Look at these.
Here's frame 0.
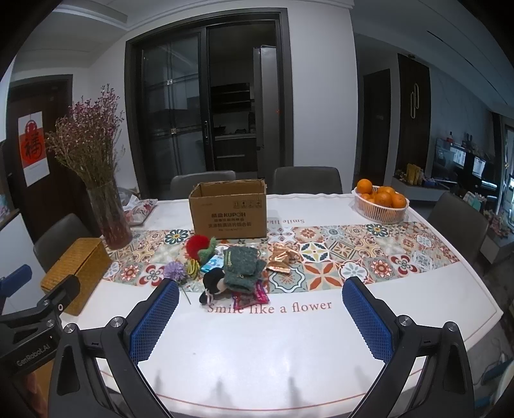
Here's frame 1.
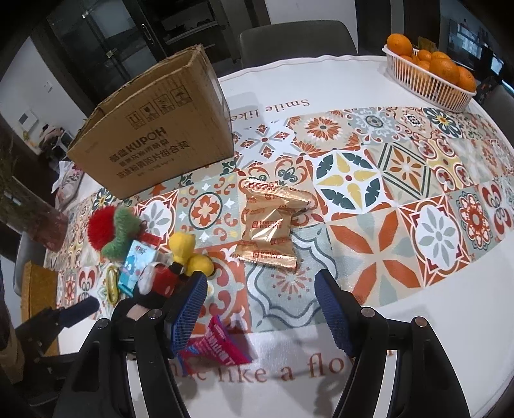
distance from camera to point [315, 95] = 305 mm
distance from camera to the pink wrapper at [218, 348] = 152 mm
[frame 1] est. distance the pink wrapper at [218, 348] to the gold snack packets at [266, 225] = 123 mm
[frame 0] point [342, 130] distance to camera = 1491 mm
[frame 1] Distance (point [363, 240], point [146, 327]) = 195 mm
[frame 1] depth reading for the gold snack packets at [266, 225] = 178 mm
